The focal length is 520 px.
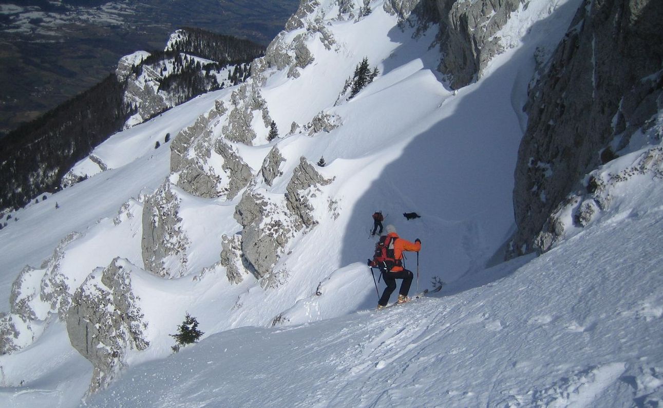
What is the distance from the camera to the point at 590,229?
27.8ft

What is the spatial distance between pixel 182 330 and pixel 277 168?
51.3ft

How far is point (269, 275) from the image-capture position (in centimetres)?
2619

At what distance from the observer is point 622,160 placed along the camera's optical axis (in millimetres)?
8945

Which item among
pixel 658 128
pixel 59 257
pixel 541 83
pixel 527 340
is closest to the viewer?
pixel 527 340

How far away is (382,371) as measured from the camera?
21.5ft

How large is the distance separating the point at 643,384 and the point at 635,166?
5534 millimetres

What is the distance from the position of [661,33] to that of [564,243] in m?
5.84

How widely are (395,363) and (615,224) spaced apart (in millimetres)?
4146

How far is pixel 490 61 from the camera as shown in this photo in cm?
2938

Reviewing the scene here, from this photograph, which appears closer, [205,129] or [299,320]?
[299,320]

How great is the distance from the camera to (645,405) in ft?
12.7

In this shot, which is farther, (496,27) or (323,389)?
(496,27)

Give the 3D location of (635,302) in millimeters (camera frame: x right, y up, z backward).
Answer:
(3117, -1015, -5359)

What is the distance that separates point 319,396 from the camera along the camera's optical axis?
6445 mm

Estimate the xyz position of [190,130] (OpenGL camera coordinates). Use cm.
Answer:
(-1545, 801, -5709)

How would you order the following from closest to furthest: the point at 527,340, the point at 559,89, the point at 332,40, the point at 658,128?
1. the point at 527,340
2. the point at 658,128
3. the point at 559,89
4. the point at 332,40

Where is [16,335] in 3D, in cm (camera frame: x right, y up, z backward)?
(-2493, -1037, -4125)

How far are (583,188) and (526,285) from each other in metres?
2.93

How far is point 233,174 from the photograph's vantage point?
42.2 m

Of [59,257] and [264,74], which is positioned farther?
[264,74]

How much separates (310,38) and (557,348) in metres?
52.7

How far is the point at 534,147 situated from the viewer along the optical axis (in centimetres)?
1631
